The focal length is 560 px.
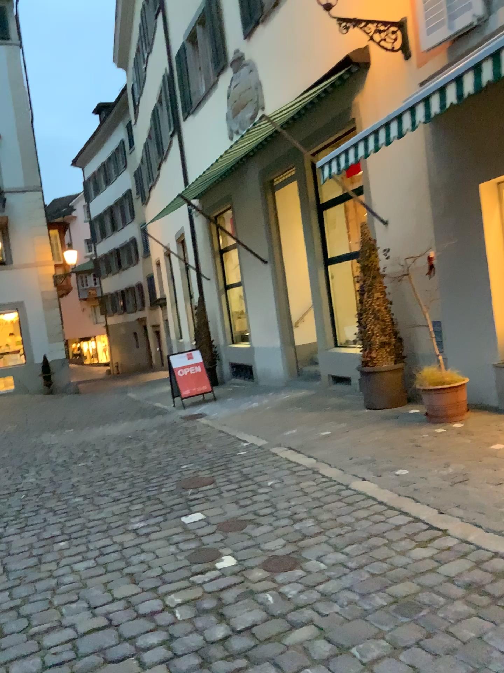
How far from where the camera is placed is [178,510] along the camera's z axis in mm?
3994

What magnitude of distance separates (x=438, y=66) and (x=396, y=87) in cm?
55

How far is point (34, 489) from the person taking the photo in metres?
4.88

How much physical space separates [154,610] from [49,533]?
1469 millimetres

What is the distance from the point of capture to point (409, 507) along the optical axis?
11.4 feet

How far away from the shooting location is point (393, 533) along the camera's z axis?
314cm

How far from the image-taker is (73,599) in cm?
281

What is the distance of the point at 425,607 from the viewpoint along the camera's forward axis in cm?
236

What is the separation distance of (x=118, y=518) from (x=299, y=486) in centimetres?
134

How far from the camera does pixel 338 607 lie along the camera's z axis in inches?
96.3

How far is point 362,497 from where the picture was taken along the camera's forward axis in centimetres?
381

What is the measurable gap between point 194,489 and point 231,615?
2000 millimetres

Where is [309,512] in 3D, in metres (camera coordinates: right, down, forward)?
(0.39, 1.21, 3.67)

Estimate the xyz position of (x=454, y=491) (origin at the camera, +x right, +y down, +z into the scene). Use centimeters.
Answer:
(130, 104, 356)

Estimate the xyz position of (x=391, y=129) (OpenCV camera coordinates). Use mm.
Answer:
(1085, -1546, 4309)

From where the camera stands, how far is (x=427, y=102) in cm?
385
